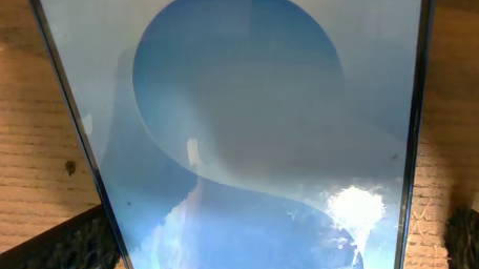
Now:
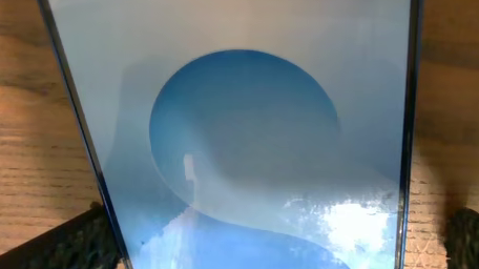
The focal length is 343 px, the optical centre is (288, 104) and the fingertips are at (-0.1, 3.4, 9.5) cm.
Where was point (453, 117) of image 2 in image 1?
[457, 68]
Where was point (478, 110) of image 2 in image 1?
out of view
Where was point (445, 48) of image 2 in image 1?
out of view
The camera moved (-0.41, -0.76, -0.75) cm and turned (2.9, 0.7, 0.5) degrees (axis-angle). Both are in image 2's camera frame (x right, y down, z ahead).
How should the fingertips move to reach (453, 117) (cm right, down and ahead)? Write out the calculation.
Match in image 1: (457, 68)
Lens distortion: small
With the camera's turn undone = (457, 68) rotated by (-2.9, -0.7, -0.5) degrees = (451, 84)
Disparity in y = 84 - 117 = -33 px
Pixels from centre = 84 - 104 = -20 px
Depth = (focal length * move down - pixels from centre * move ahead) / disparity = (343 * (-0.76) - (-20) * (-0.75)) / (-33) = (-260.68 - 15) / (-33) = -275.68 / (-33) = 8.4 cm
Right of the camera = (x - centre x) * depth / focal length = (453 - 288) * 8.4 / 343 = 4.0 cm
Down from the camera = (y - centre y) * depth / focal length = (117 - 104) * 8.4 / 343 = 0.3 cm
From the fingertips = (right, down, depth) - fingertips = (4.0, 0.3, 8.4) - (-0.1, 3.4, 9.5) = (4.1, -3.1, -1.1) cm
Would closing now pinch that exact spot? no
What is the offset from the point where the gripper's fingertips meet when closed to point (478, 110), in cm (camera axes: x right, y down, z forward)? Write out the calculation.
Match in image 1: out of view, so can't triangulate
Depth ~ 8.4 cm
Right of the camera = (x - centre x) * depth / focal length = (478 - 288) * 8.4 / 343 = 4.7 cm
Down from the camera = (y - centre y) * depth / focal length = (110 - 104) * 8.4 / 343 = 0.1 cm
From the fingertips = (right, down, depth) - fingertips = (4.7, 0.1, 8.4) - (-0.1, 3.4, 9.5) = (4.8, -3.3, -1.1) cm
Would closing now pinch that exact spot? no
